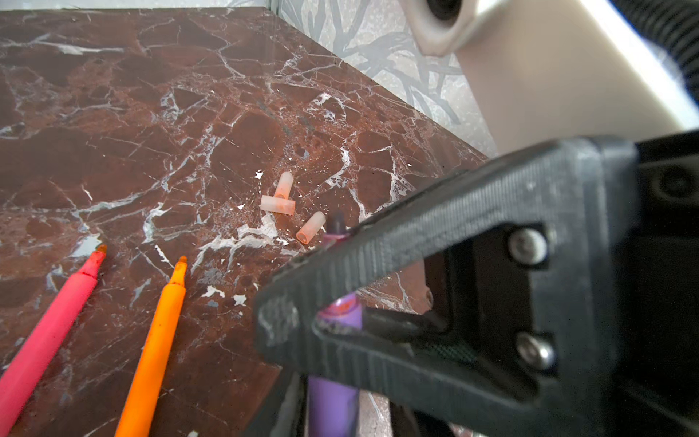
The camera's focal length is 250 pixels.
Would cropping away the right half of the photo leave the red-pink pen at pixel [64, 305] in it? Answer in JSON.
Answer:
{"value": "yes"}
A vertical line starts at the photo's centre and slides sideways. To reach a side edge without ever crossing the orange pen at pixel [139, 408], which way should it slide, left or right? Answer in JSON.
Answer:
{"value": "right"}
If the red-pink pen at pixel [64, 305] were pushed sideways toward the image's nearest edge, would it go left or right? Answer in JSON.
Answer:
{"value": "left"}
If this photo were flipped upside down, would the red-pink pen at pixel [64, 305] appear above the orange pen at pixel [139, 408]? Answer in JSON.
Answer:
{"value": "no"}
